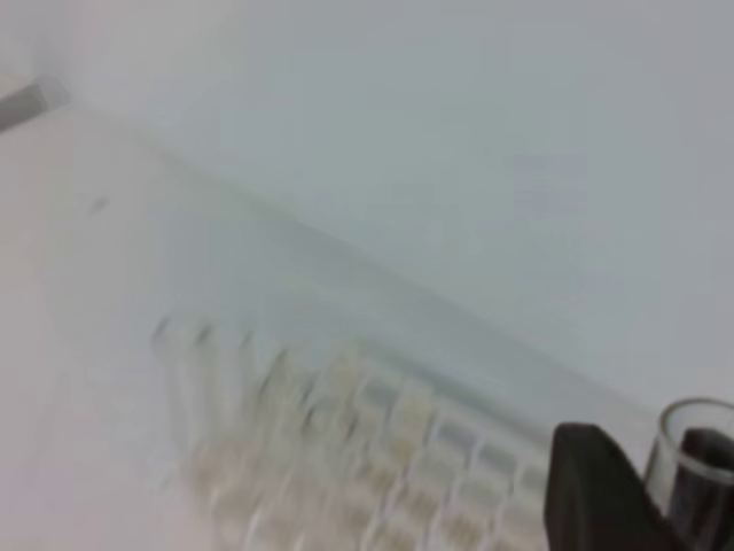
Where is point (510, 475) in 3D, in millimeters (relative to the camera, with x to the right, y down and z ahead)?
(78, 90, 350)

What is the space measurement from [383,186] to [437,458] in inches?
7.27

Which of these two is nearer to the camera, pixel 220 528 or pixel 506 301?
pixel 220 528

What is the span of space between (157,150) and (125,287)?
167 millimetres

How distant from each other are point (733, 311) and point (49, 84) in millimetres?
578

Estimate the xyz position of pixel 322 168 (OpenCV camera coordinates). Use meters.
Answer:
(-0.022, -0.088, 0.479)

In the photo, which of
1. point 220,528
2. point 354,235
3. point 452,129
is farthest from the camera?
point 354,235

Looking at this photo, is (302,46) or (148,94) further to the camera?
(148,94)

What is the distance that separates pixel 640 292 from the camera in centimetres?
37.1

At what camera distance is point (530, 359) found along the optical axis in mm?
424

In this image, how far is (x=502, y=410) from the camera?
0.388 metres

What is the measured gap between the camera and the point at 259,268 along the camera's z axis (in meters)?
0.491

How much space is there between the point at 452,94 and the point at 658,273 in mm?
145

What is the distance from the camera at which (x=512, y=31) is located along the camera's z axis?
347 millimetres

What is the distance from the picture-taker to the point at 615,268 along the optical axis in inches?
14.77

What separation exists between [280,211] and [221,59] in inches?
4.52

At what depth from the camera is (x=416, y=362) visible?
42.3 centimetres

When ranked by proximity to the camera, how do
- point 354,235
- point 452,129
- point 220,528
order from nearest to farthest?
point 220,528, point 452,129, point 354,235

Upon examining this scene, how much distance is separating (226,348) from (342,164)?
144 millimetres

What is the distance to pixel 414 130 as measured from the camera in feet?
1.364

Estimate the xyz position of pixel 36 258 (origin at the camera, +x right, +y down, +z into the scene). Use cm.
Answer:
(-22.0, -2.6, 48.6)

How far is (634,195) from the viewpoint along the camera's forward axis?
0.350 m

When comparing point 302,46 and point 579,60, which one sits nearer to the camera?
point 579,60
